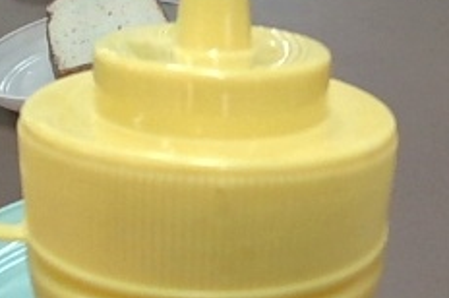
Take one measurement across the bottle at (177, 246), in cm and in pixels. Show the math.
Real span ~ 4.6 cm
Opposite edges: (29, 246), (382, 246)
Span in the image = 382 - 29 = 353 px
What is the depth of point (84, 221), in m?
0.091
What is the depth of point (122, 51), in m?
0.099
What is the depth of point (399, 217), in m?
0.403
